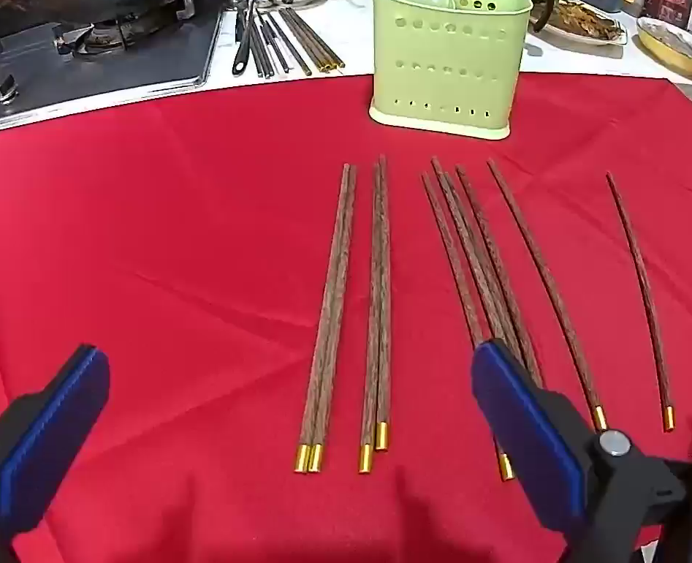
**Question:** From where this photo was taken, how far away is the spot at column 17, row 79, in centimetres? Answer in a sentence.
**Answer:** The spot at column 17, row 79 sits 50.9 centimetres from the camera.

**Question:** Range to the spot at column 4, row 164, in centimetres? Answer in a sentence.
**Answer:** The camera is separated from the spot at column 4, row 164 by 38.6 centimetres.

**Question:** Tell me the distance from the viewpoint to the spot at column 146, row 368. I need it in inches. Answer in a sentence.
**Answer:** The spot at column 146, row 368 lies at roughly 10.3 inches from the camera.

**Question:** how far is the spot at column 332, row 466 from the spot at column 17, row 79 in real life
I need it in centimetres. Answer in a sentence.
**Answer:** The real-world distance between the spot at column 17, row 79 and the spot at column 332, row 466 is approximately 70.1 centimetres.

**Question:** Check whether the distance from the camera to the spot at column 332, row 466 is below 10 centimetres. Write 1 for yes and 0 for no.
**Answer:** 0

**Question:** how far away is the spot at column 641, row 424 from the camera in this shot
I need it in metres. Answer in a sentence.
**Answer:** The estimated depth of the spot at column 641, row 424 from the camera is 0.235 metres.

